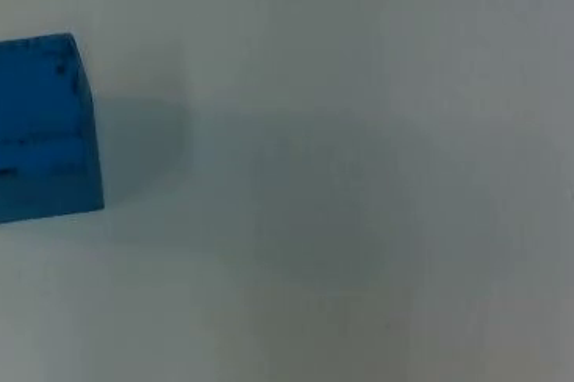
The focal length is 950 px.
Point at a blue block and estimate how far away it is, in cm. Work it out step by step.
Position in the image: (13, 100)
Opposite edges: (4, 43), (27, 218)
Apparent size = √((27 - 4)² + (218 - 43)²) = 177 px
True size ≈ 6.4 cm
Distance = focal length · true size / apparent size = 950 · 6.4 / 177 = 34.4 cm
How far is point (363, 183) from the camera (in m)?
0.364
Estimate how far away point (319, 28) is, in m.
0.380
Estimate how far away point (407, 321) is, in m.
0.351
